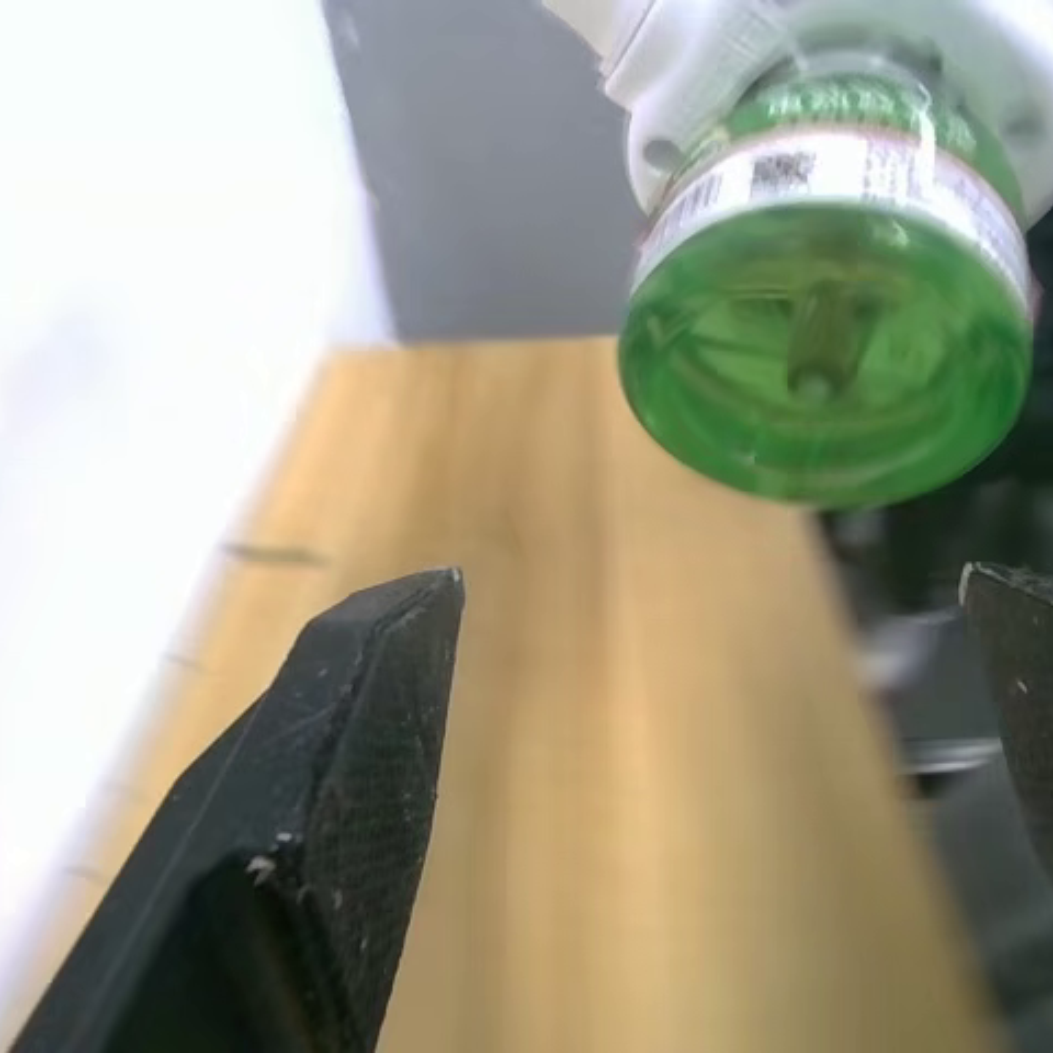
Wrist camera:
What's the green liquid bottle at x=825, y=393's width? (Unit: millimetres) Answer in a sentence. The physical width of the green liquid bottle at x=825, y=393 comes out to 43 millimetres.
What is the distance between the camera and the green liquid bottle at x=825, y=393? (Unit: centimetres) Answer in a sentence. In camera coordinates, the green liquid bottle at x=825, y=393 has a depth of 10.2 centimetres.
